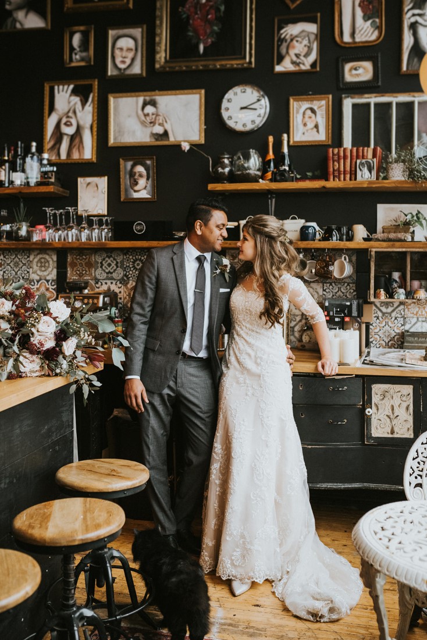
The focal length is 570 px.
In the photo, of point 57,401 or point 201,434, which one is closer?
point 57,401

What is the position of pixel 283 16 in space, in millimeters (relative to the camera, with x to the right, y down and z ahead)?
(512, -2238, 4203)

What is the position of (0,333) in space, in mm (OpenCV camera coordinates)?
(-834, 53, 2232)

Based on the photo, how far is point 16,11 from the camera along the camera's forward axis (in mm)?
4562

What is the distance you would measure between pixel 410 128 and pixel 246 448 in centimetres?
264

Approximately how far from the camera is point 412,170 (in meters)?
3.85

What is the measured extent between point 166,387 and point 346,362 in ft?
3.80

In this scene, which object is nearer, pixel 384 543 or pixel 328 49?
pixel 384 543

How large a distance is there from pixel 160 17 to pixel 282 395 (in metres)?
3.11

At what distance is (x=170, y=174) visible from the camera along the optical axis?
4.41 metres

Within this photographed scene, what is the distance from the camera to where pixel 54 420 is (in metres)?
2.50

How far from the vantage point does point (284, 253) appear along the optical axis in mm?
3021

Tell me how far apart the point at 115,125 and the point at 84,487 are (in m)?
3.18

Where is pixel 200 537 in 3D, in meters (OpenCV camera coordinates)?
(-0.07, 1.24, 3.24)

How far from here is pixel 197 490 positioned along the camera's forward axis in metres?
3.15

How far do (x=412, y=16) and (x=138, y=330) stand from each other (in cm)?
301

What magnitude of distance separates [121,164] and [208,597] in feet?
10.6

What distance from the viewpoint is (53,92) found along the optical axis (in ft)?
15.0

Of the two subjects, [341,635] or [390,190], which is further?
[390,190]

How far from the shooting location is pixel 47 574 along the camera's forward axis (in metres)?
2.41

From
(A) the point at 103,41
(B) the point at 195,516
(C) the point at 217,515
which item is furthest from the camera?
(A) the point at 103,41

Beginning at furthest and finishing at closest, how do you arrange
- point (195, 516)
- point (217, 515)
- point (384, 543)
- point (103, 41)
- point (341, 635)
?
point (103, 41) → point (195, 516) → point (217, 515) → point (341, 635) → point (384, 543)

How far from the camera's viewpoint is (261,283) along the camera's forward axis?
3.02 m
